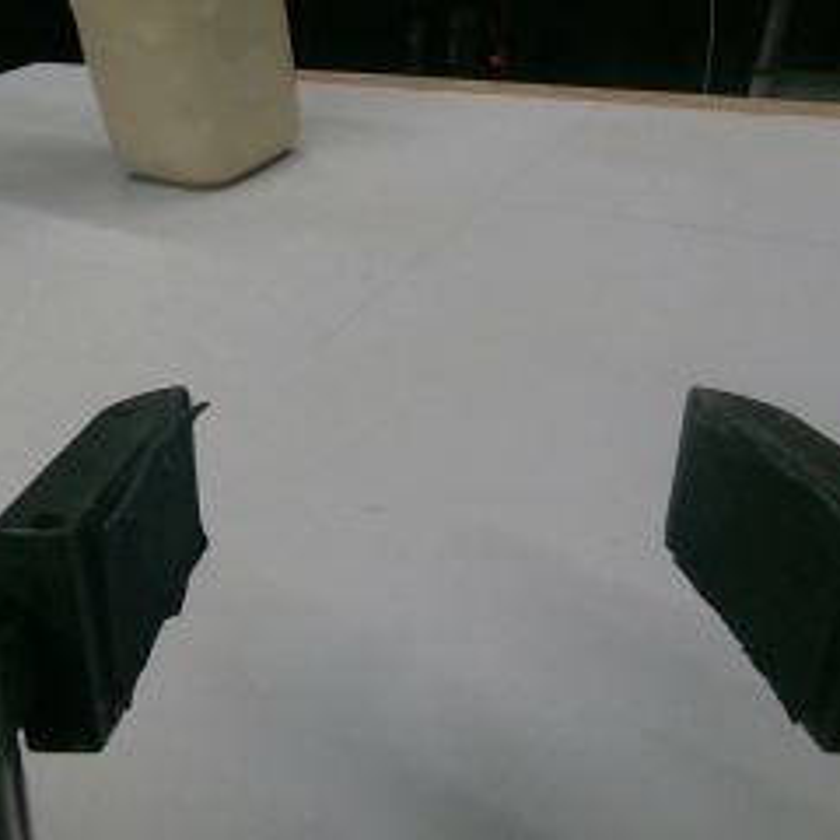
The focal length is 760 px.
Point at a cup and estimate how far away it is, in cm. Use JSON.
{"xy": [190, 89], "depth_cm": 33.8}
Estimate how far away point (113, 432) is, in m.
0.088
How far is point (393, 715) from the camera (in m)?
0.146
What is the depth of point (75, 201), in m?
0.378
